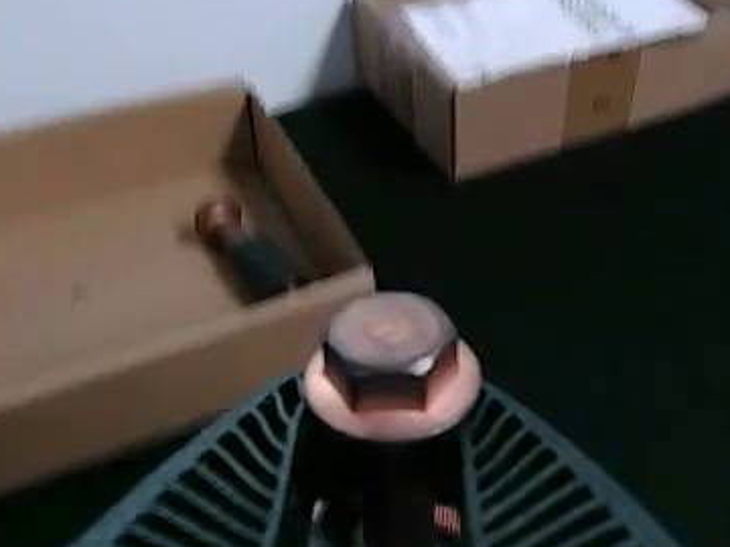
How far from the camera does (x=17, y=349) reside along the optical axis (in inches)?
13.79

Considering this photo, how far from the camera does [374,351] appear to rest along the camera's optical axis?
0.11 meters

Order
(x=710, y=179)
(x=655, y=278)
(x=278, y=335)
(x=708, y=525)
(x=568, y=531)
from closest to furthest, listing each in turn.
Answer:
(x=568, y=531) < (x=708, y=525) < (x=278, y=335) < (x=655, y=278) < (x=710, y=179)

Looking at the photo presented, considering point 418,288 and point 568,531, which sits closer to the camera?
point 568,531

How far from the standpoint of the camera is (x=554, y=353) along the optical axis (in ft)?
1.11

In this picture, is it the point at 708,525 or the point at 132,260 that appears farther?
the point at 132,260

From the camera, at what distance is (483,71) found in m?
0.42

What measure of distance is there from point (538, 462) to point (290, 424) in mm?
30

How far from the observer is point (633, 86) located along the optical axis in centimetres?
43.0

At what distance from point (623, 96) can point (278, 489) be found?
373 millimetres

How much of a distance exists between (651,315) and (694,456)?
0.07 m

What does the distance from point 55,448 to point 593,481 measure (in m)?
0.24

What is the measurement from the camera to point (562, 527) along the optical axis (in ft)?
0.30

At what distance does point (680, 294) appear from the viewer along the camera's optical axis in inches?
14.07

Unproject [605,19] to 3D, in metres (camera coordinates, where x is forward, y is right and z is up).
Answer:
(0.458, 0.123, 0.131)

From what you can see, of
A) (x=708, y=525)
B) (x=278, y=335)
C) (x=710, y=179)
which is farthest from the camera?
(x=710, y=179)

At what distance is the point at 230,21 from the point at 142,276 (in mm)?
139

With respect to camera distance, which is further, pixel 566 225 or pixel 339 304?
pixel 566 225

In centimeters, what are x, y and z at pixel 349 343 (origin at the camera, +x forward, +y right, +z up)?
(11.2, -0.2, -0.8)

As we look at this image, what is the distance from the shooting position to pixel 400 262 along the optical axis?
1.251ft

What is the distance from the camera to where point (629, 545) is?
0.09 meters

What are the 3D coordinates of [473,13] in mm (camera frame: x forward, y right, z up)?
(468, 56, 135)

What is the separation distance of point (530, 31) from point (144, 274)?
222mm
